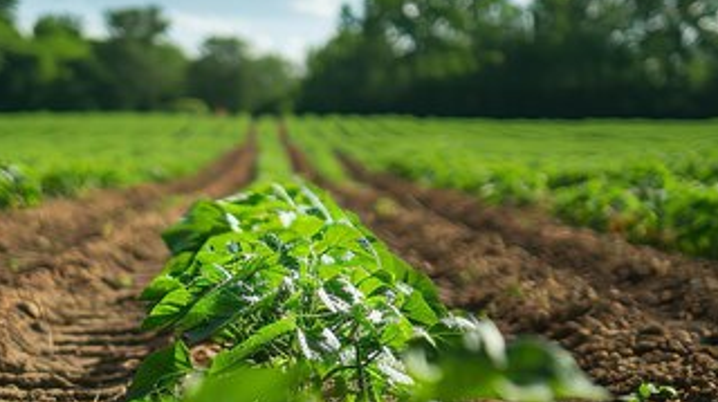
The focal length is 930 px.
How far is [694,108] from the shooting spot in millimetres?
66042

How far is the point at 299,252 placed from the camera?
340 cm

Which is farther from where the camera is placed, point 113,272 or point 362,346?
point 113,272

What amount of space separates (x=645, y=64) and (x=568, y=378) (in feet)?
242

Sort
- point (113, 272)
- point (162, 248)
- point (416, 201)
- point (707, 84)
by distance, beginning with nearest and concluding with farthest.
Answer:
point (113, 272)
point (162, 248)
point (416, 201)
point (707, 84)

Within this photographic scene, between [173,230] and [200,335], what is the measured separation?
7.40 ft

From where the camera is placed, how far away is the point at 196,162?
2470 cm

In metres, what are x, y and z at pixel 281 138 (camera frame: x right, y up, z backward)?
(-3.71, 2.97, -44.20)

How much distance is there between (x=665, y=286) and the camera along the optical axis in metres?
7.31

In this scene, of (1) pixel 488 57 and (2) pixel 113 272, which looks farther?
(1) pixel 488 57

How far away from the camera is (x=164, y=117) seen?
56.1 meters

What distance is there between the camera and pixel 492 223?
39.8 ft

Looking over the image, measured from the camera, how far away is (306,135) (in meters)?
44.9

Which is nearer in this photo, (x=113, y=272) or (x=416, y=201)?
(x=113, y=272)

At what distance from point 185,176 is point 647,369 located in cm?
1763

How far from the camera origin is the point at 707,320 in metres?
6.23

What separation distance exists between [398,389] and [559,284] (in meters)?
4.58

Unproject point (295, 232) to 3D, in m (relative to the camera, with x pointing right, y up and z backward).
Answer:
(-0.25, -0.12, -3.58)

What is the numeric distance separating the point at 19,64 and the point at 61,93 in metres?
4.06

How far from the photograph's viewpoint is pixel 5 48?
74622mm

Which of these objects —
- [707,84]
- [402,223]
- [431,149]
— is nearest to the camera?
[402,223]

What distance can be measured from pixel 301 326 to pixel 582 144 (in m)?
29.2

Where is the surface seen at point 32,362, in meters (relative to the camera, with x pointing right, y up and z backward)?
(-1.74, -0.86, -4.77)
